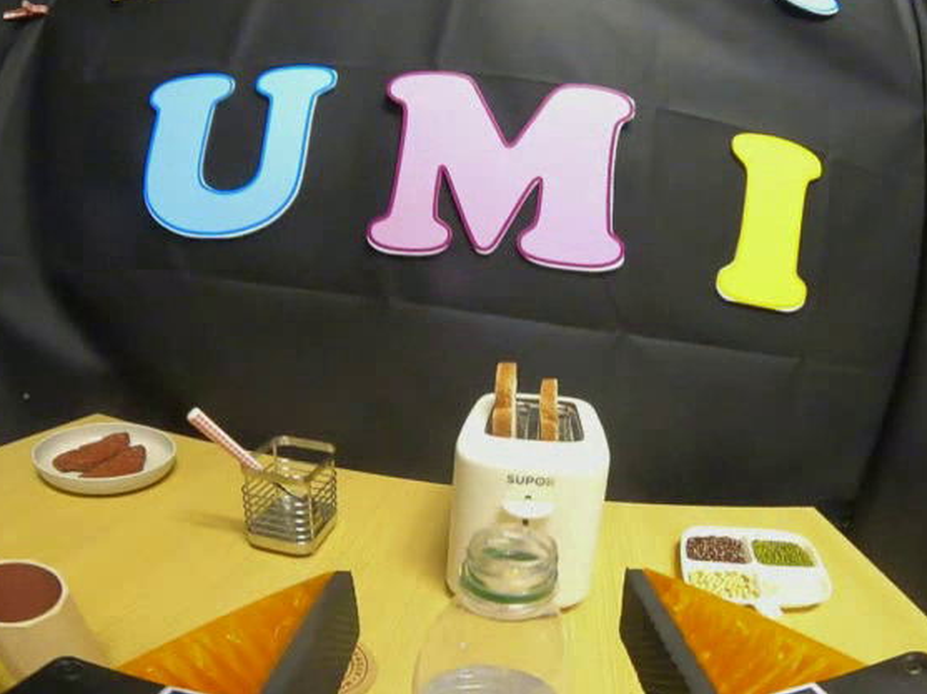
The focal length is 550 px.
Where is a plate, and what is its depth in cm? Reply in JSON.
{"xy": [72, 438], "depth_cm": 58.9}
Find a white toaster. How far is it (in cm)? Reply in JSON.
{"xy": [508, 466], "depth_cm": 37.7}
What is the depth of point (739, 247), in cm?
70.1
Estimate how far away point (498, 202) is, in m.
0.693
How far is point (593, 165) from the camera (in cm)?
68.4
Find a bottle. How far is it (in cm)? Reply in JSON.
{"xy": [493, 641], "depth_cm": 14.2}
